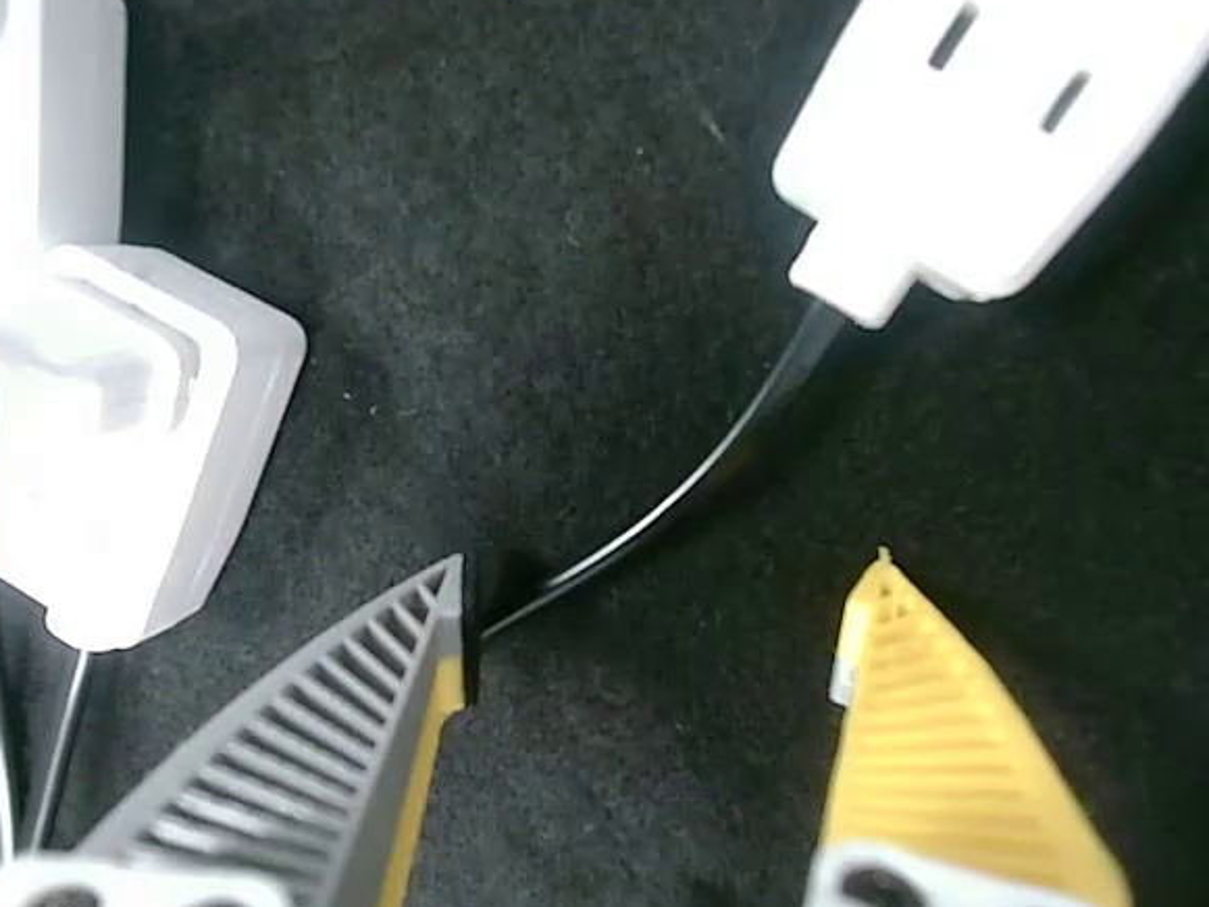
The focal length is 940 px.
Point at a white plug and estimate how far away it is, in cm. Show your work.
Position in the image: (993, 88)
Edges: (848, 28), (1111, 188)
Apparent size = sqrt((1111 - 848)^2 + (188 - 28)^2) = 308 px
True size ≈ 2.8 cm
Distance from the camera = focal length * true size / apparent size = 940 * 2.8 / 308 = 8.5 cm
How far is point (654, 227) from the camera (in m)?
0.116
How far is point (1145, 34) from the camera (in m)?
0.082
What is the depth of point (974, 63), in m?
0.087
